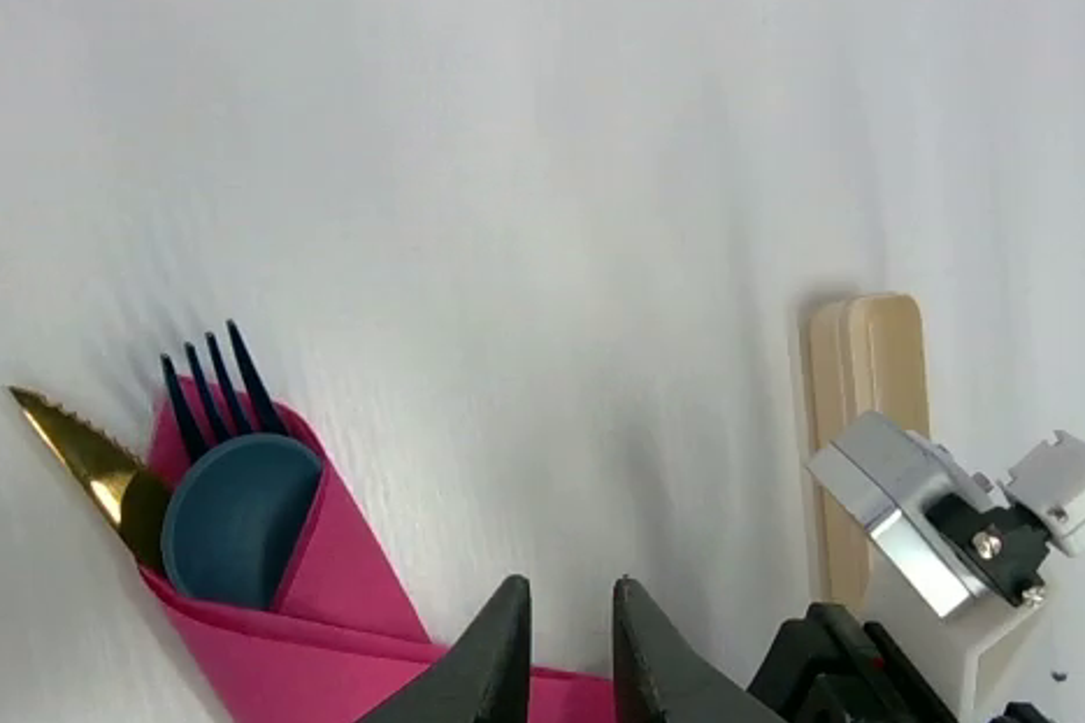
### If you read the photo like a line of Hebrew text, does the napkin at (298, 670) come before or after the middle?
After.

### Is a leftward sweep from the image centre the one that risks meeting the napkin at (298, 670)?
Yes.

